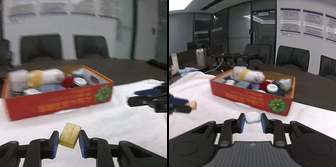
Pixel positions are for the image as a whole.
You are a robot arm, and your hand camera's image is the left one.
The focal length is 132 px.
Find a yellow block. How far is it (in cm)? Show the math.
Location: (70, 135)
Opposite edges: (65, 147), (73, 124)
Size in the image = √((73 − 65)² + (147 − 124)²) = 24 px
Real size ≈ 2.7 cm
Depth = focal length × real size ÷ size in the image = 132 × 2.7 ÷ 24 = 14.9 cm
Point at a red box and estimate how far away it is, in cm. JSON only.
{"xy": [56, 100], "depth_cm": 34.3}
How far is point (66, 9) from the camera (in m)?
2.34
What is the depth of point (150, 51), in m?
3.27
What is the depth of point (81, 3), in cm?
233.1
